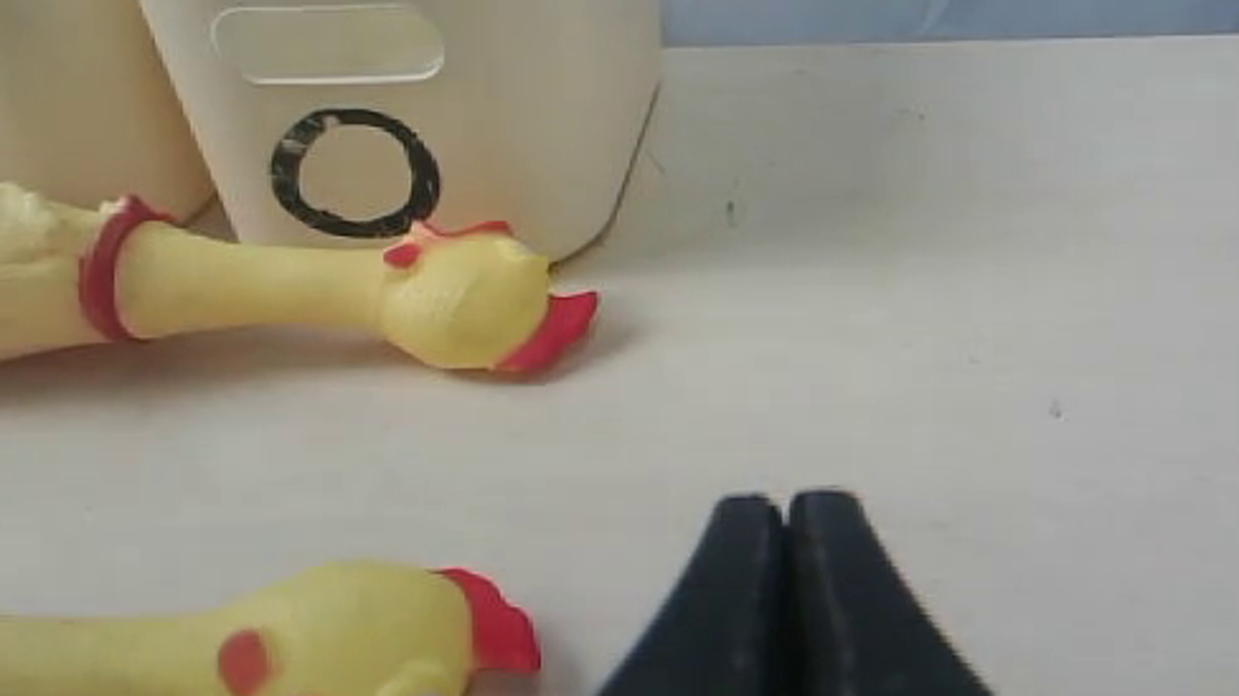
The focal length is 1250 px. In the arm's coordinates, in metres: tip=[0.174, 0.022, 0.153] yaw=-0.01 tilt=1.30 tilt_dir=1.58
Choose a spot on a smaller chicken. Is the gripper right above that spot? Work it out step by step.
Smaller chicken: at (336, 669)
Where the gripper would land: below the image
Offset right in the image: about -0.114 m
Offset up in the image: about 0.109 m
Image right, in the arm's axes = (cos(yaw), sin(yaw)) = (cos(-0.01), sin(-0.01)) = (1.000, -0.010)
Image up, in the arm's axes = (-sin(yaw), cos(yaw)) = (0.010, 1.000)
Move = offset right * image right + offset up * image up = -0.114 * (1.000, -0.010) + 0.109 * (0.010, 1.000) = (-0.113, 0.110) m
Goal = tip + move = (0.174, 0.022) + (-0.113, 0.110) = (0.061, 0.132) m
Distance to move = sqrt((-0.113)^2 + 0.110^2) = 0.158 m
Lined up (within 0.02 m)? 0.158 >= 0.02, so no
